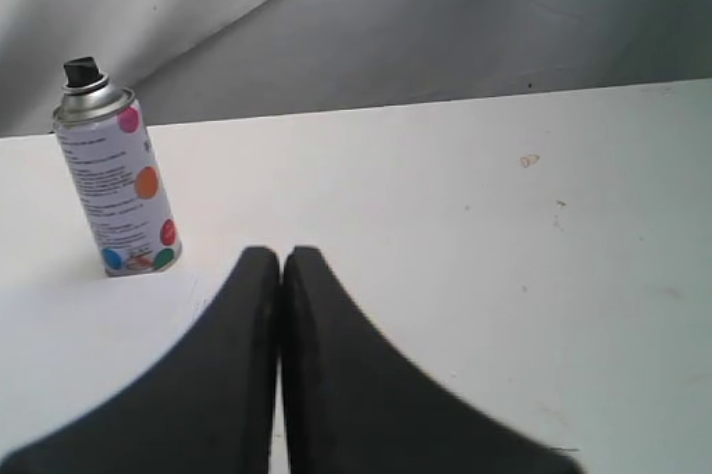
Question: If the gripper slid straight sideways into the black nozzle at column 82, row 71, which side of the black nozzle, as the camera sees it, would not take the hit, left or right?
Answer: left

Question: Is the black nozzle closer to the image's left edge than to its right edge?
Answer: yes

